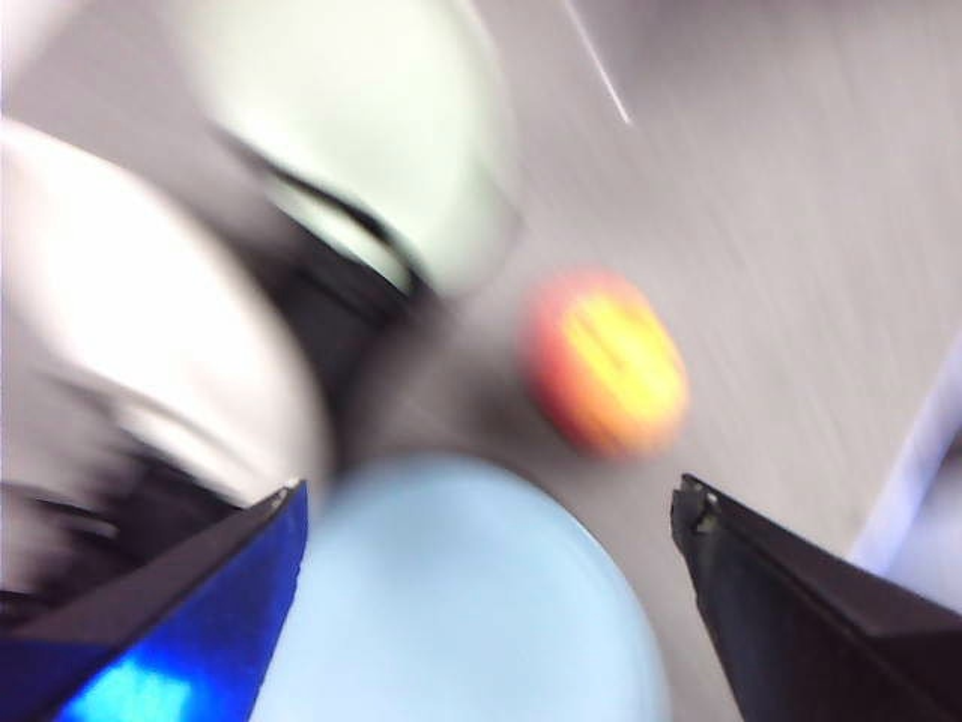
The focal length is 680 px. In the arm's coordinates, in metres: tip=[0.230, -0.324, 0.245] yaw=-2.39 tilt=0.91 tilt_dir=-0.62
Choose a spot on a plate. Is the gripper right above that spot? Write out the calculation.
Plate: pixel (468, 603)
Where the gripper would land: (612, 655)
Offset right in the image ≈ -0.070 m
Offset up in the image ≈ 0.026 m
Image right, in the arm's axes = (cos(yaw), sin(yaw)) = (cos(-2.39), sin(-2.39)) = (-0.731, -0.683)
Image up, in the arm's axes = (-sin(yaw), cos(yaw)) = (0.683, -0.731)
Move = offset right * image right + offset up * image up = -0.070 * (-0.731, -0.683) + 0.026 * (0.683, -0.731) = (0.069, 0.029) m
New position = tip + move = (0.230, -0.324) + (0.069, 0.029) = (0.299, -0.295) m
Distance to move = sqrt(0.069^2 + 0.029^2) = 0.075 m
Lined up (within 0.02 m)? 0.075 >= 0.02, so no
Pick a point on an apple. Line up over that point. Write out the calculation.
Apple: pixel (605, 363)
Where the gripper would land: (612, 655)
Offset right in the image ≈ 0.014 m
Offset up in the image ≈ 0.124 m
Image right, in the arm's axes = (cos(yaw), sin(yaw)) = (cos(-2.39), sin(-2.39)) = (-0.731, -0.683)
Image up, in the arm's axes = (-sin(yaw), cos(yaw)) = (0.683, -0.731)
Move = offset right * image right + offset up * image up = 0.014 * (-0.731, -0.683) + 0.124 * (0.683, -0.731) = (0.074, -0.100) m
New position = tip + move = (0.230, -0.324) + (0.074, -0.100) = (0.304, -0.424) m
Distance to move = sqrt(0.074^2 + (-0.100)^2) = 0.124 m
Lined up to begin with (within 0.02 m)? 0.124 >= 0.02, so no
